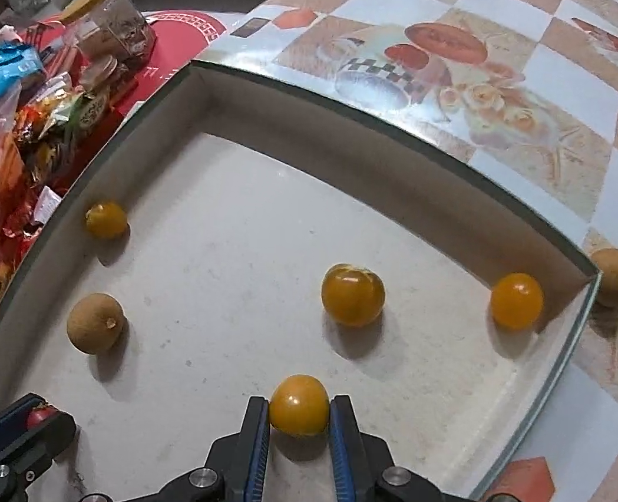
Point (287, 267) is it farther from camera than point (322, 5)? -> Nope.
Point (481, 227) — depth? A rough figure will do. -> 5 inches.
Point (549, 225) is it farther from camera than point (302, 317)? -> Nope.
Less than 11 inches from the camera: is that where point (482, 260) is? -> Yep.
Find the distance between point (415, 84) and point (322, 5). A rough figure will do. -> 4 inches.
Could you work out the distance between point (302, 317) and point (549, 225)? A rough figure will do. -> 4 inches.
